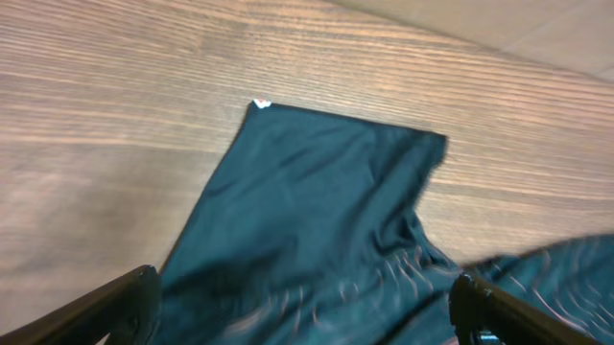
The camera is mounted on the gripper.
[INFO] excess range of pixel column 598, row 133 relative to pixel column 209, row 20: 110 mm
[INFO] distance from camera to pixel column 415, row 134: 304 mm
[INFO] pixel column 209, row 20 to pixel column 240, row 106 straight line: 82 mm
